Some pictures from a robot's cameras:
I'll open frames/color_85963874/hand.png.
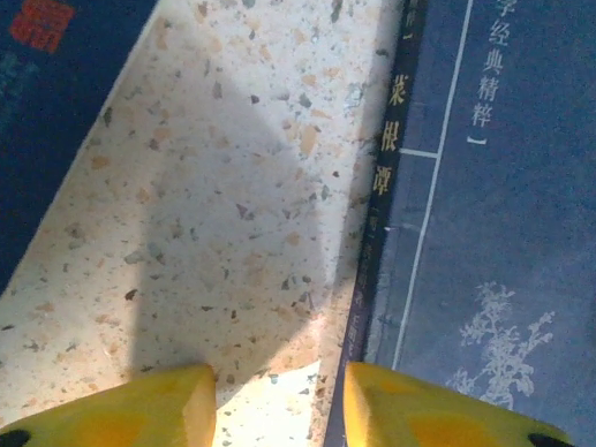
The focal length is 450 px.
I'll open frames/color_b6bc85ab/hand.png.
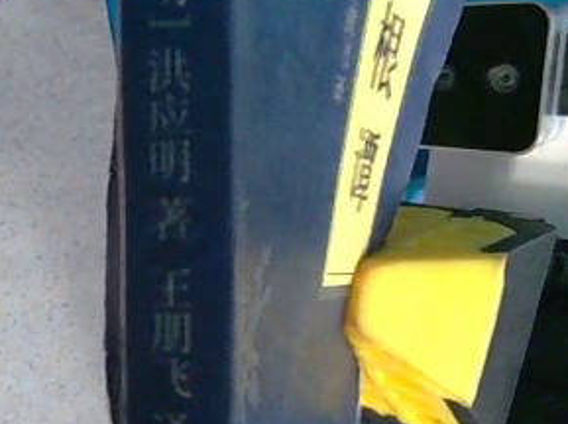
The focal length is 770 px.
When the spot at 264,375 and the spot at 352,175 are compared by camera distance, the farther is the spot at 352,175.
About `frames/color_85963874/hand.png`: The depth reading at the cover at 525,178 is 0.096 m.
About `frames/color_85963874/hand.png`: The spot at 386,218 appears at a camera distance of 0.089 m.
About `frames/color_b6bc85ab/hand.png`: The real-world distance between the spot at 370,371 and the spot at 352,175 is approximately 0.052 m.
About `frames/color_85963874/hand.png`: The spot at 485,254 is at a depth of 0.098 m.
